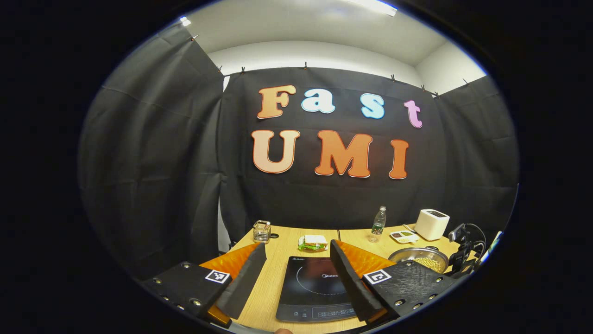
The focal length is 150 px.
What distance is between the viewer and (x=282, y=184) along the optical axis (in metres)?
0.965

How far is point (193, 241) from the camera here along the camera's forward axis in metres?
0.610

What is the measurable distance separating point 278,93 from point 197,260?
4.655ft

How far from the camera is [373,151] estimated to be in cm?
89.1

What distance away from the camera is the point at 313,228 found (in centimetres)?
95.3

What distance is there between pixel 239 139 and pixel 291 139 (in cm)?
38.1

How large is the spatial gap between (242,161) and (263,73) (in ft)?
2.810

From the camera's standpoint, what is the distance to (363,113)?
2.916ft

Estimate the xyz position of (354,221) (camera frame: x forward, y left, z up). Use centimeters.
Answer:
(91.5, -40.1, -41.4)

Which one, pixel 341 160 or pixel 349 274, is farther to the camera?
pixel 341 160

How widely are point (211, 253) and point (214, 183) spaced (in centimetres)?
54.7

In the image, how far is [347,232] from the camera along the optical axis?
78.2cm

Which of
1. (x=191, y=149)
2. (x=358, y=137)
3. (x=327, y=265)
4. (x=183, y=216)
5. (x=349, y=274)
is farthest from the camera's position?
(x=358, y=137)

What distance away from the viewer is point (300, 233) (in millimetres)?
766

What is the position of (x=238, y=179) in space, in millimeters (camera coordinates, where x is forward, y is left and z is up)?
(1001, 415, -85)

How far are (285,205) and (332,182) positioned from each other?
1.173 feet

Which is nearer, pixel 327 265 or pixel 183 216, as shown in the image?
pixel 327 265

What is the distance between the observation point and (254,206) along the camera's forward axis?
996 mm

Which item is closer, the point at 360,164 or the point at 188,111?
the point at 188,111

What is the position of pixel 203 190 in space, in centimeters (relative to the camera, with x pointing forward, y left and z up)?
(74.9, 55.8, -14.9)

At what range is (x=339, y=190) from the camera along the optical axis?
3.037 ft

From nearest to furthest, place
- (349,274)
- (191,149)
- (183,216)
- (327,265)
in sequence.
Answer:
(349,274), (327,265), (183,216), (191,149)

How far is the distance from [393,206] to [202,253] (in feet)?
4.403
